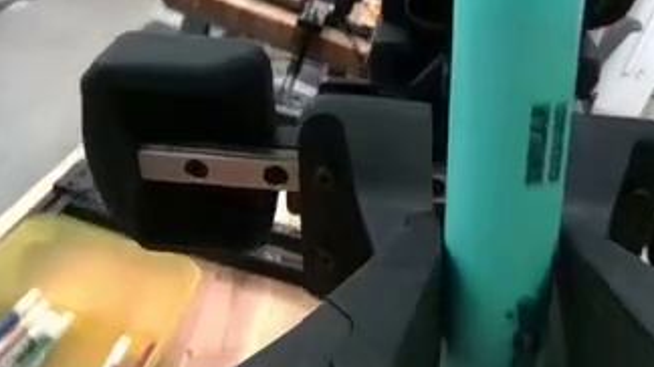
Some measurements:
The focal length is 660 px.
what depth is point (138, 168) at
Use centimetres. 17.9 centimetres or so.
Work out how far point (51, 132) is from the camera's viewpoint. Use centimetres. Around 262.1 centimetres.
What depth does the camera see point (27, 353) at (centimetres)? 48.5 centimetres, roughly.
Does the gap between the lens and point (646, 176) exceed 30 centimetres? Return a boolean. false
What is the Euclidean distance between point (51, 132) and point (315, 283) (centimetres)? Around 264.6 centimetres, point to point.
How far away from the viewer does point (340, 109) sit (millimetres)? Approximately 151 millimetres.
